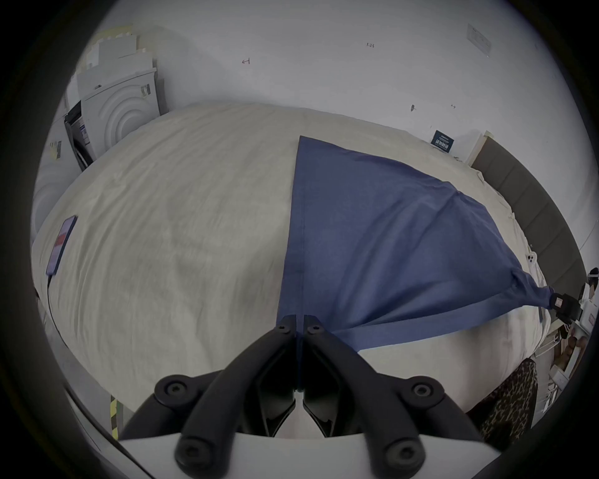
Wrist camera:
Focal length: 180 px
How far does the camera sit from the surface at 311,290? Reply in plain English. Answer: Roughly 18.6 cm from the viewpoint.
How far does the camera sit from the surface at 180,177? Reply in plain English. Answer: Roughly 28.1 cm from the viewpoint.
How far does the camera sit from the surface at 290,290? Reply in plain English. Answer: Roughly 18.6 cm from the viewpoint.
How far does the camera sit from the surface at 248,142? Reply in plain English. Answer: Roughly 38.4 cm from the viewpoint.
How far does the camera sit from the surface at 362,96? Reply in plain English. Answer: Roughly 73.1 cm from the viewpoint.
